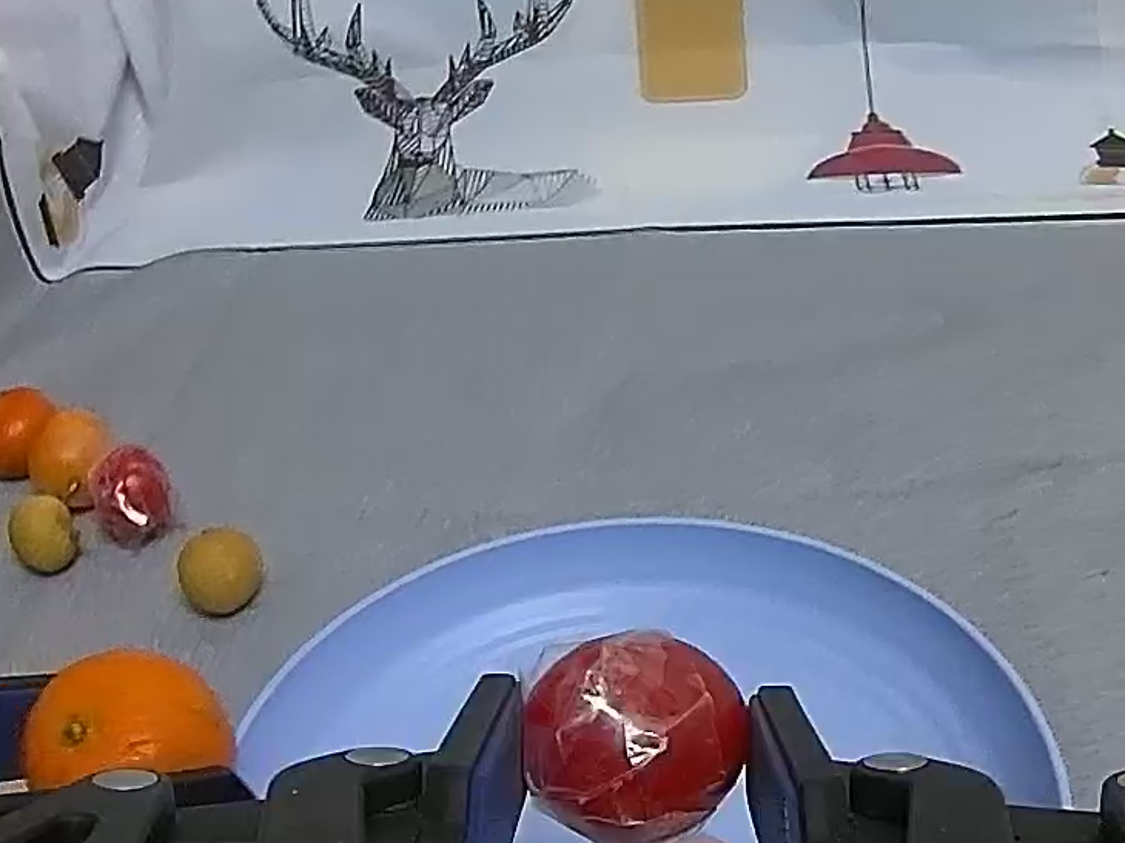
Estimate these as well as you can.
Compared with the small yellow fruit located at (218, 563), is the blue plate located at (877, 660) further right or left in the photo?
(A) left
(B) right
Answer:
B
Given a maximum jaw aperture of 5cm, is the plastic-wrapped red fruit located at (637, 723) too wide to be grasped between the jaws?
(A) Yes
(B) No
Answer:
B
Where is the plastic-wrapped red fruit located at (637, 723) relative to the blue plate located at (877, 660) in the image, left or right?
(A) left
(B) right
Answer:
A
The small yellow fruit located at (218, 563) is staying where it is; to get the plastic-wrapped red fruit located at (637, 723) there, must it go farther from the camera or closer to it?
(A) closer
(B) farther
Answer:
B
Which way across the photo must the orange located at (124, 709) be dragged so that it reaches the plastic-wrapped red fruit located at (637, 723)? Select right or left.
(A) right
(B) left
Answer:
A
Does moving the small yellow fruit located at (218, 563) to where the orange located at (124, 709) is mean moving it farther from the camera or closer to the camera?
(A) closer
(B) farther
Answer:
A
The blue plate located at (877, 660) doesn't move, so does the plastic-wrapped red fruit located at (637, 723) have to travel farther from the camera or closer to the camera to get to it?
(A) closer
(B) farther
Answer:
B
